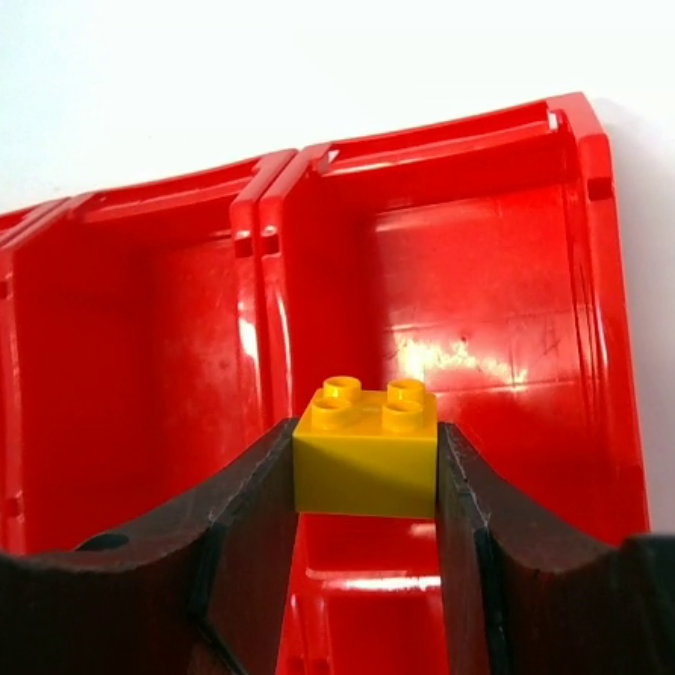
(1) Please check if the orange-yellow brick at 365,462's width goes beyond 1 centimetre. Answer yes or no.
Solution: yes
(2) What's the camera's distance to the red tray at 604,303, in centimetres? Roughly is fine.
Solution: Along the camera's viewing axis, the red tray at 604,303 is 17 centimetres out.
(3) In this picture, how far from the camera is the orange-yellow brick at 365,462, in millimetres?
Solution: Seen from the camera, the orange-yellow brick at 365,462 lies at a depth of 125 millimetres.
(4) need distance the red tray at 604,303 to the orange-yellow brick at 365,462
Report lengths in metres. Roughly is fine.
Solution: The orange-yellow brick at 365,462 lies at a distance from the red tray at 604,303 of about 0.09 metres.
